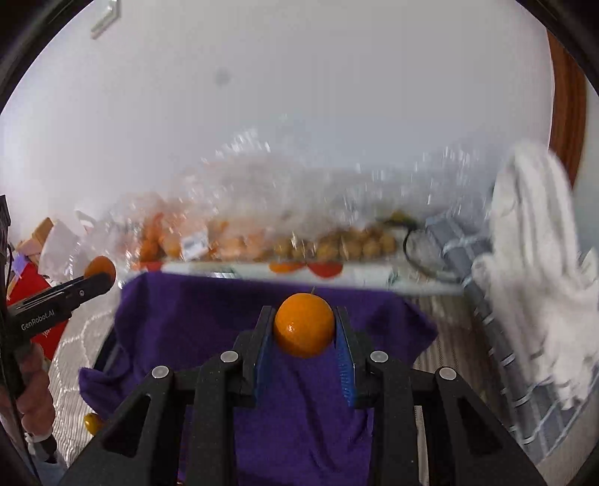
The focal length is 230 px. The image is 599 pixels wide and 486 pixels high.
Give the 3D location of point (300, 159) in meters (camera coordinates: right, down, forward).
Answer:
(-0.004, -0.108, 0.248)

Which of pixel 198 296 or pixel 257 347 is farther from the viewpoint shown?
pixel 198 296

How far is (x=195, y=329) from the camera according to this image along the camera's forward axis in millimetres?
232

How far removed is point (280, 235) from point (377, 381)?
0.228 meters

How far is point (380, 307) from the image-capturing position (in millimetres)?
195

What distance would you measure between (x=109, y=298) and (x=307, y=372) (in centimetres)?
36.2

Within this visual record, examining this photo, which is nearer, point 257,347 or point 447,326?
point 257,347

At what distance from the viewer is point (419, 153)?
0.777 feet

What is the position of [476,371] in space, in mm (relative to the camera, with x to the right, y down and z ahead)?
(166, 113, 154)

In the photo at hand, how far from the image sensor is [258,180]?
280 mm

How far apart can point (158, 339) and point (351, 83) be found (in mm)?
397

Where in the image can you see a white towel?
[532, 239]

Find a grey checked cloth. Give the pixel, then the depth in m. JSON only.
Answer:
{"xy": [461, 239], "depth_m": 0.200}

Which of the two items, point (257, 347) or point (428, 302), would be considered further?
point (428, 302)

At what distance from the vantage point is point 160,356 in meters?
0.208

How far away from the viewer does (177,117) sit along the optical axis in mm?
275

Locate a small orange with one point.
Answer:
(93, 423)

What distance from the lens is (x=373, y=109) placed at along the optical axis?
24.2cm

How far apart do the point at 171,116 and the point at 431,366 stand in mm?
473

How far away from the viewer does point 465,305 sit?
0.683ft
